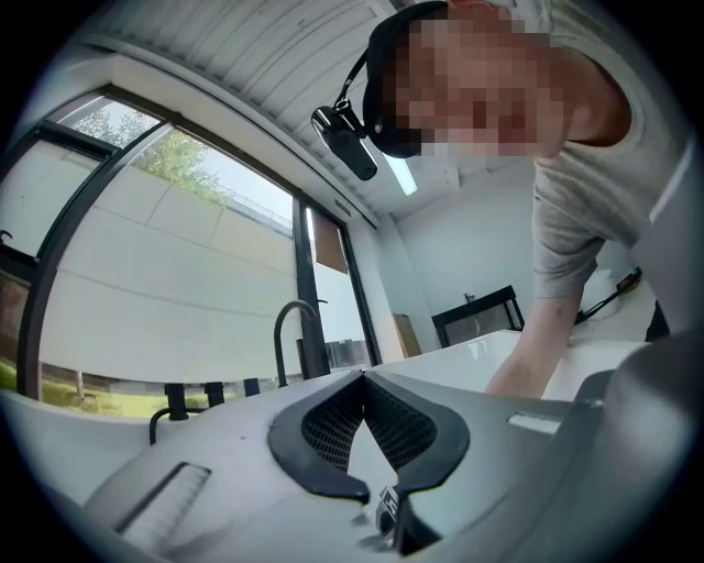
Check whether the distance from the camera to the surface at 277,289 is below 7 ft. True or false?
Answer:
True.
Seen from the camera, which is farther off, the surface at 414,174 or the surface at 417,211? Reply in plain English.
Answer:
I'd go with the surface at 417,211.
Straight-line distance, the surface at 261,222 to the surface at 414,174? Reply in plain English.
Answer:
Around 7.0 ft, point to point.
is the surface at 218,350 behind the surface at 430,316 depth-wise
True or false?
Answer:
False.
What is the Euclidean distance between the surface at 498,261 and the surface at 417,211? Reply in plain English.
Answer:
About 5.0 ft apart.
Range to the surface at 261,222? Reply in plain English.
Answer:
Roughly 4.0 ft.
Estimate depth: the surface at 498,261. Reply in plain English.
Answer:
Maybe 5.9 ft.
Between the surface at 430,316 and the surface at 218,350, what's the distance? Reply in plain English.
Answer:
About 7.3 ft apart.
